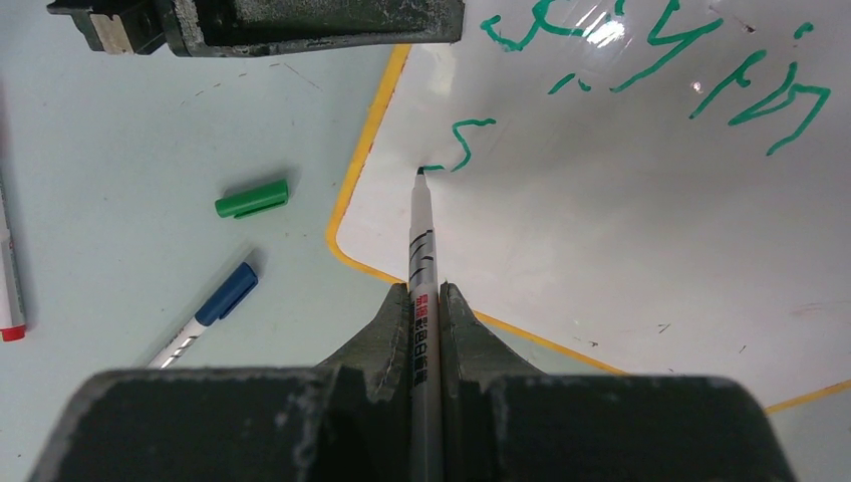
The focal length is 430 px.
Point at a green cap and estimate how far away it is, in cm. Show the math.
Pixel: (267, 196)
Edges: (218, 212), (287, 190)
Apparent span = sqrt((287 - 218)^2 + (212 - 190)^2) = 72 px
True span: about 4.1 cm
Depth = focal length * true span / apparent span = 430 * 4.1 / 72 = 24.5 cm
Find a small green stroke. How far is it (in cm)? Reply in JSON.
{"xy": [489, 121], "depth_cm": 16.8}
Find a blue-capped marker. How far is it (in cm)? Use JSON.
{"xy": [240, 281], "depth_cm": 24.9}
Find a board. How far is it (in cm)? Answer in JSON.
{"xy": [624, 128], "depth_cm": 15.9}
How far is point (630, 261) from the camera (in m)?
0.205
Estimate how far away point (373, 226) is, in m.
0.221
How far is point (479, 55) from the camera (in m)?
0.151
